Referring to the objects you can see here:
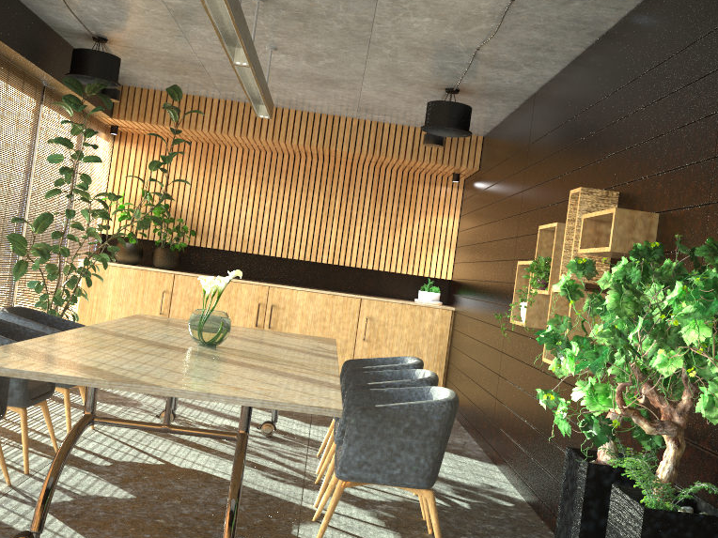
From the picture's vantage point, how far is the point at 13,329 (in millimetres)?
5994

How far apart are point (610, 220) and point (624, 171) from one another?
1.32ft

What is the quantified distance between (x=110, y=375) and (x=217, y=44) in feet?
15.0

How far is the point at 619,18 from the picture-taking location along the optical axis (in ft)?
18.2

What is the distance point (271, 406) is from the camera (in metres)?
3.83

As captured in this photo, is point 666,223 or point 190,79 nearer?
point 666,223

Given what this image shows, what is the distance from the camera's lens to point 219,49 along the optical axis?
7.90 m

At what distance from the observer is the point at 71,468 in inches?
224

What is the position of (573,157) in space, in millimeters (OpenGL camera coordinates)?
(1627, 848, -6268)

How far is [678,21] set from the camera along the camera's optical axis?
4.53 m

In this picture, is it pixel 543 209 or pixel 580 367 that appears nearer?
pixel 580 367

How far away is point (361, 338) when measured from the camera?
11.0 meters

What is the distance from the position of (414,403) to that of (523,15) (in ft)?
9.46

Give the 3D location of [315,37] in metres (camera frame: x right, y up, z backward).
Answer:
(-0.37, 1.96, -7.03)

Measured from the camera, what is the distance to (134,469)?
19.2ft

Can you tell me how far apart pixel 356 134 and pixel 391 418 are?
715 cm

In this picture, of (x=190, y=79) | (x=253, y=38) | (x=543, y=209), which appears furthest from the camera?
(x=190, y=79)

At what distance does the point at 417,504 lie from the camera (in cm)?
588

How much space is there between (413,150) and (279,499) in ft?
19.4

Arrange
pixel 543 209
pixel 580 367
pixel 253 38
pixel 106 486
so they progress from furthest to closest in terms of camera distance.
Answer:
pixel 543 209, pixel 253 38, pixel 106 486, pixel 580 367

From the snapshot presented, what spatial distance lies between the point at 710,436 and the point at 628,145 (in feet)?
6.96

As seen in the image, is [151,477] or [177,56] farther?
[177,56]

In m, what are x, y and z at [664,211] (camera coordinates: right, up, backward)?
(1.63, 0.31, -4.41)
